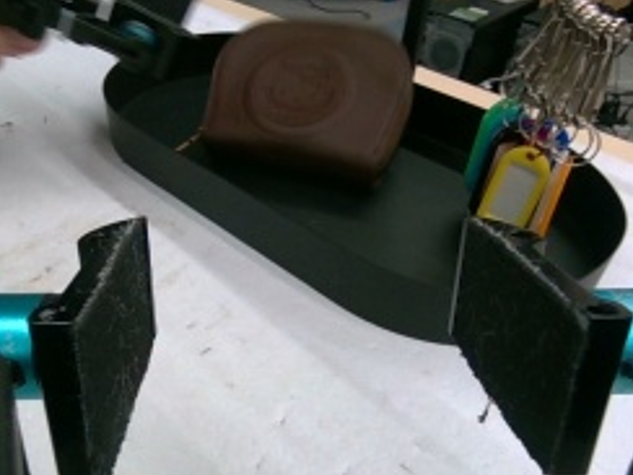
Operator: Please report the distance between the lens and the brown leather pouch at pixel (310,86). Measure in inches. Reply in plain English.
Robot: The brown leather pouch at pixel (310,86) sits 11.9 inches from the camera.
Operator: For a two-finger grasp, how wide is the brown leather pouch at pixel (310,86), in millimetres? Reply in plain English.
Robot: To fit around the brown leather pouch at pixel (310,86), the fingers should spread 108 millimetres.
